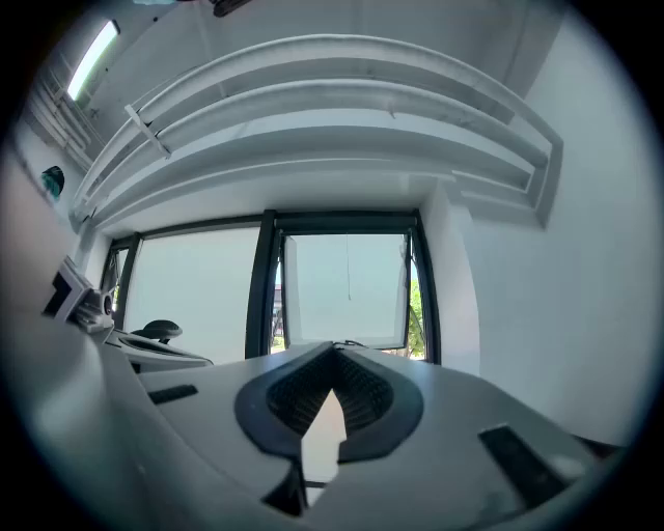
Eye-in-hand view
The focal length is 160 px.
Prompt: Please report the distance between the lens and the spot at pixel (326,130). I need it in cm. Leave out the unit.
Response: 63.8

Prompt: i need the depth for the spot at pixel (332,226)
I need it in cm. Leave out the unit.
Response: 89.4

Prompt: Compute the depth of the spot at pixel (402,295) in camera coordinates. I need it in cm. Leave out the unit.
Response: 97.2

